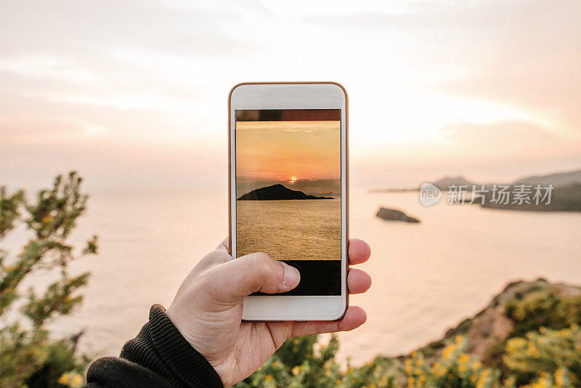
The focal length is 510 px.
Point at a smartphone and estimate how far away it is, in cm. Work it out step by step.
Pixel: (291, 193)
Opposite edges: (282, 82), (302, 320)
Size in the image = √((302 − 282)² + (320 − 82)²) = 239 px
True size ≈ 14.4 cm
Distance = focal length × true size ÷ size in the image = 510 × 14.4 ÷ 239 = 30.7 cm
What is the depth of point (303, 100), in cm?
31.2
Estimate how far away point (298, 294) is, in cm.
31.1
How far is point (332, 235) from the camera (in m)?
0.314
